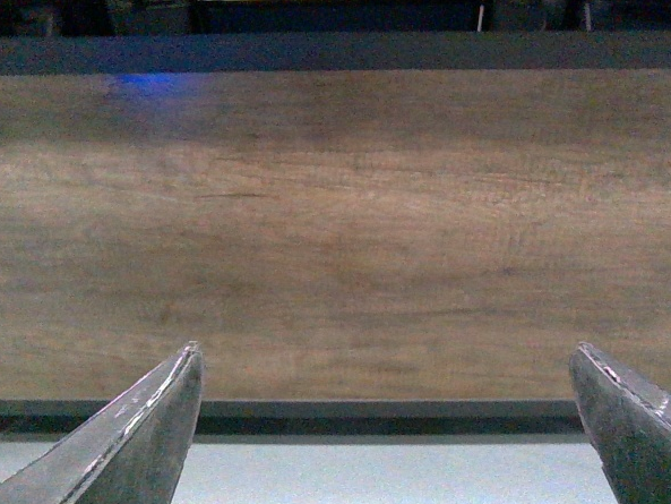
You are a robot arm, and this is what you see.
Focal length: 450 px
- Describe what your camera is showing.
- Two grey gripper fingers reach in from the lower corners towards a wide brown wood-grain panel with dark edges, with a pale surface below it.
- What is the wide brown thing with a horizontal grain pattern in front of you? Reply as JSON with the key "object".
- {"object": "wood-look panel"}
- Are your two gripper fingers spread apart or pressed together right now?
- The two fingers are spread apart.
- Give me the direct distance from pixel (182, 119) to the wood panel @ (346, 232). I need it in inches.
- It comes to 7.3 inches.
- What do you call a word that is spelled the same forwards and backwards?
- A word that reads the same in both directions is called a palindrome.
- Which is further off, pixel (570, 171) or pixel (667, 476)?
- That's pixel (570, 171).
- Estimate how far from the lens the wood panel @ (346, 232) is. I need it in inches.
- The camera is 18.1 inches from the wood panel @ (346, 232).
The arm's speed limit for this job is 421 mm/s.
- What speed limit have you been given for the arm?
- 421 mm/s
